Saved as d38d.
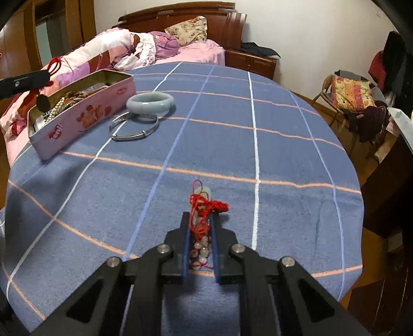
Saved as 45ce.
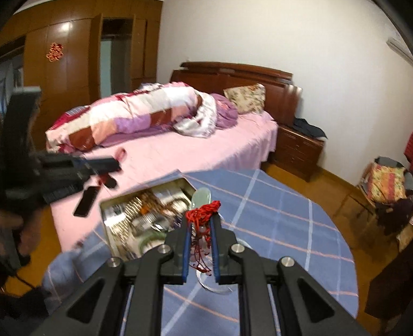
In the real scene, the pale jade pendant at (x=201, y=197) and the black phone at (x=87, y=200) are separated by 3.9 in, point to point.
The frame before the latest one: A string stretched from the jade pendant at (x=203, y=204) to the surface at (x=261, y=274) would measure 2.7 in.
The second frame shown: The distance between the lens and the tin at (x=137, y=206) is 11.7 in.
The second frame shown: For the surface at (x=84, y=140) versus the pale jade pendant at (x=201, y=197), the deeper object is the surface at (x=84, y=140).
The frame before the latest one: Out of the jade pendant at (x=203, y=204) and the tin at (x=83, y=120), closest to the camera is the jade pendant.
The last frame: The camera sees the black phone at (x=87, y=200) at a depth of 4.3 in.
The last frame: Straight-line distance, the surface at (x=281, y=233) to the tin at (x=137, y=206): 12.0 in.
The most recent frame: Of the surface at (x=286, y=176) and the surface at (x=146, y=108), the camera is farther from the surface at (x=286, y=176).
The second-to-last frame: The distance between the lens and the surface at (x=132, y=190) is 5.5 in.
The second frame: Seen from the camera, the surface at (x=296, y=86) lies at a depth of 57.5 in.
